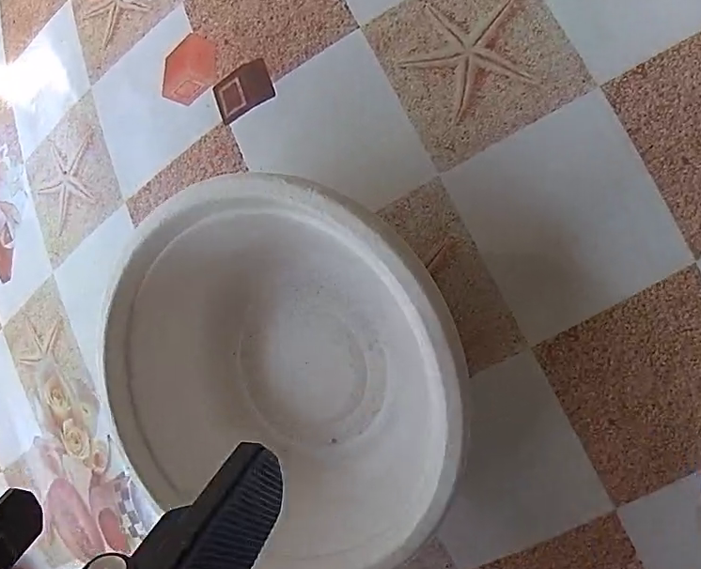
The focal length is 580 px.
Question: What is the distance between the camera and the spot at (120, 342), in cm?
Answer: Its depth is about 18.5 centimetres.

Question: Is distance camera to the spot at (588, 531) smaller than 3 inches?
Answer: no

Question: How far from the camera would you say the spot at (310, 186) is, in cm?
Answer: That's 15.0 centimetres.

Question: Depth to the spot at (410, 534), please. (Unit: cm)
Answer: Maybe 14.6 centimetres.

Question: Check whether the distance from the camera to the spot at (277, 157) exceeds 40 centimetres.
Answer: no

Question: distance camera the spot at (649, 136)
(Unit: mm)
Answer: 156 millimetres or so.

